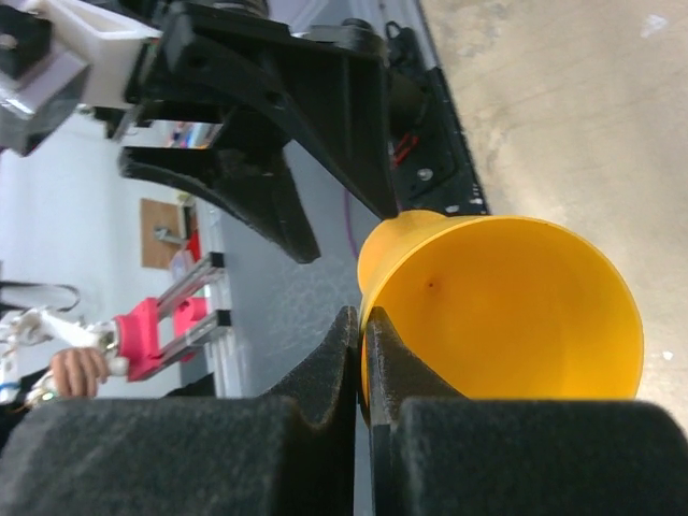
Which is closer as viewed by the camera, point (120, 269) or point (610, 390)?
point (610, 390)

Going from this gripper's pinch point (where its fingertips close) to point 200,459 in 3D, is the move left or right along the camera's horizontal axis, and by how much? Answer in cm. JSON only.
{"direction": "left", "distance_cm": 1.6}

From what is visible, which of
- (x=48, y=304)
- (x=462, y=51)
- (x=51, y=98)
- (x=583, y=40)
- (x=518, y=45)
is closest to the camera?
(x=51, y=98)

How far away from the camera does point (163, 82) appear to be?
0.213m

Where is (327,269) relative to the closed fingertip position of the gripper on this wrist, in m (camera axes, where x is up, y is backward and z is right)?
(0.002, -0.472, -0.027)

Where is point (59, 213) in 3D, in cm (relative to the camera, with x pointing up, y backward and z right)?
(22.7, -245.3, -145.4)

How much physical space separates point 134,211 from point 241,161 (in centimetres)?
269.0

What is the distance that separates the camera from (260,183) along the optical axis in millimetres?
293

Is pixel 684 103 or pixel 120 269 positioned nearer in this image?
pixel 684 103

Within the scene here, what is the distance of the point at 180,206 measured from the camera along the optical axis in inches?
114.47

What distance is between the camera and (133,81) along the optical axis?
219mm

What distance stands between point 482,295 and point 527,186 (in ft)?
0.944

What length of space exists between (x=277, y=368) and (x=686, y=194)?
0.544m

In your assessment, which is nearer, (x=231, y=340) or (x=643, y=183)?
(x=643, y=183)

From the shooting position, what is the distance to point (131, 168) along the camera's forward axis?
0.845 ft

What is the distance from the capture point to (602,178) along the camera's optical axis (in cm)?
36.9

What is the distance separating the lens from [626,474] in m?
0.030

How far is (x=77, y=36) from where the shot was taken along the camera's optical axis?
19.8cm

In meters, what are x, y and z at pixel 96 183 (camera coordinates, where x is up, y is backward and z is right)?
(0.411, -2.637, -1.363)

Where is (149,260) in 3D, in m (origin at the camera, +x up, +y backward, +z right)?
(-0.017, -2.665, -1.083)

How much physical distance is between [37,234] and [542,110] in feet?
8.404

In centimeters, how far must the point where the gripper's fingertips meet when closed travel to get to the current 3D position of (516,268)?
5.6

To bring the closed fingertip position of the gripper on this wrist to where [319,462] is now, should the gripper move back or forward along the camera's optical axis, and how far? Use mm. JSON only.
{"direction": "back", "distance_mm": 97}

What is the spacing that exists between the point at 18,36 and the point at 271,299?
0.556 m

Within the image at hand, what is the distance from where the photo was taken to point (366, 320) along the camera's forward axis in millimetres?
127

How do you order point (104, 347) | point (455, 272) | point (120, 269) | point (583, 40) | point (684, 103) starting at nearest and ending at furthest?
point (455, 272)
point (684, 103)
point (583, 40)
point (104, 347)
point (120, 269)
